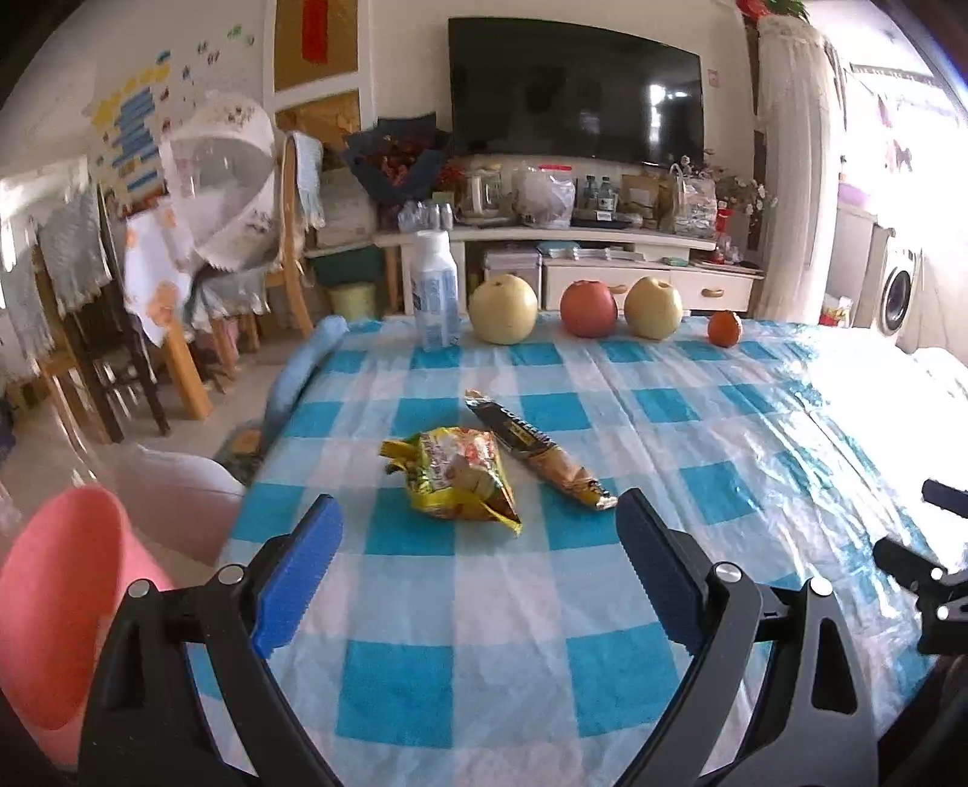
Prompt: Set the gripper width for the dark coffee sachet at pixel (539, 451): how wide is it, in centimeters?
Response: 2.7 centimeters

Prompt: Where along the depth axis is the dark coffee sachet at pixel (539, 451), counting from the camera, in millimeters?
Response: 263 millimeters

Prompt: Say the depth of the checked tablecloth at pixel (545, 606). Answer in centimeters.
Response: 17.2 centimeters

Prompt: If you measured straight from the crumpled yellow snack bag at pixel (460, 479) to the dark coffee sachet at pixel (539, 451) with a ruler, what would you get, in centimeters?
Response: 7.4 centimeters

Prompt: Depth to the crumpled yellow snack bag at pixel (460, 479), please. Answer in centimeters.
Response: 21.3 centimeters

